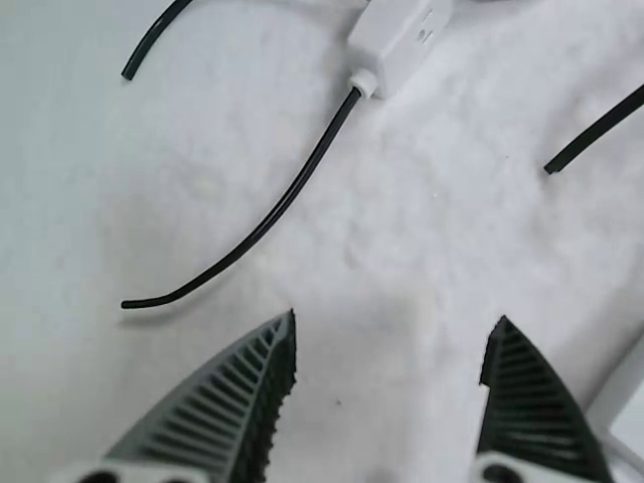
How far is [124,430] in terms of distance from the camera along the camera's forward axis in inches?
6.17

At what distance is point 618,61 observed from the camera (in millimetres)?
154

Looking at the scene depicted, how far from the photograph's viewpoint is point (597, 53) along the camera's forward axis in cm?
15.6

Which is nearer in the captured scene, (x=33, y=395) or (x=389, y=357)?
(x=389, y=357)

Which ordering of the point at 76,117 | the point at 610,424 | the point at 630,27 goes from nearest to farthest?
the point at 610,424 → the point at 630,27 → the point at 76,117

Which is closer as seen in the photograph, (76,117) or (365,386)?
(365,386)

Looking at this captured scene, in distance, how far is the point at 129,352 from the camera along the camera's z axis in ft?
0.54

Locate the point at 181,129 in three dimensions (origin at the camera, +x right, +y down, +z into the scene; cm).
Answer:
(-5.2, -4.3, 18.3)

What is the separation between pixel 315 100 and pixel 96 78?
0.323 ft

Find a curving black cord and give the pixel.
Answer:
[273, 215]

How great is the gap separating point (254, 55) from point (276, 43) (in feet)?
0.03

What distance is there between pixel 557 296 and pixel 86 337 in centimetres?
16.1

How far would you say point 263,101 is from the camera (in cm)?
17.9

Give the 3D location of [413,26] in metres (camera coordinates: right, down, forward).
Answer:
(0.034, -0.070, 0.153)

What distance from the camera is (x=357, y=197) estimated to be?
0.16 m

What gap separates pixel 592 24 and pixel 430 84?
0.190 ft

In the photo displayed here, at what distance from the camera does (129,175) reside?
182 mm

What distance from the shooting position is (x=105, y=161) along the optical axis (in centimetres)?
18.6
